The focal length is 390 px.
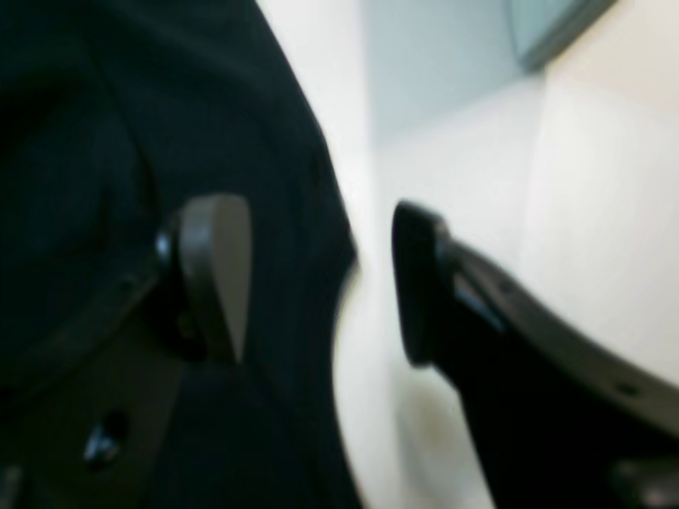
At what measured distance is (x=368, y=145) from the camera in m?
0.25

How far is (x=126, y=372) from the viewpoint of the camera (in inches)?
2.76

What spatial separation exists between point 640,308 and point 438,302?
27.0 centimetres

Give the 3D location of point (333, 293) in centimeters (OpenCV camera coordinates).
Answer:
(-0.4, 2.1, 21.6)

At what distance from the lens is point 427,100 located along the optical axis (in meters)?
0.27

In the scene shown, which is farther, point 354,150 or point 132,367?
point 354,150

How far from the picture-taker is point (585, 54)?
335mm

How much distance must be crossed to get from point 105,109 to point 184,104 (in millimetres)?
39

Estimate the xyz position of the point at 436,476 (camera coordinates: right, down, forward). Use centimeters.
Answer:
(5.2, 11.9, 21.0)

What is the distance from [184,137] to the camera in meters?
0.20

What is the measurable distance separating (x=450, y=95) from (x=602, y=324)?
0.19 metres

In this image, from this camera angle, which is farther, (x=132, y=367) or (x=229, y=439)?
(x=229, y=439)

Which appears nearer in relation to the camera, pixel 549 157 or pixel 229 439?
pixel 229 439

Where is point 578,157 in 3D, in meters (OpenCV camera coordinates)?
(0.179, -0.073, 0.301)

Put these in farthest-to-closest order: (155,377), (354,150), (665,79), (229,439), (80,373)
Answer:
(665,79) > (354,150) > (229,439) > (155,377) > (80,373)

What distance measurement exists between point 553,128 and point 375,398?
241mm

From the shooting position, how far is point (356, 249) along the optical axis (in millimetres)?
227

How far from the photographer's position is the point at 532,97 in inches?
11.95

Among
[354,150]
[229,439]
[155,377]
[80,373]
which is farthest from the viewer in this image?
[354,150]

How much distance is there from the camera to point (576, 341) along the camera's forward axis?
0.07 metres

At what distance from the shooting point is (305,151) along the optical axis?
0.727ft

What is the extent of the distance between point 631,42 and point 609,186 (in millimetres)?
160

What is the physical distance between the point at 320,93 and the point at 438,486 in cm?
23.9
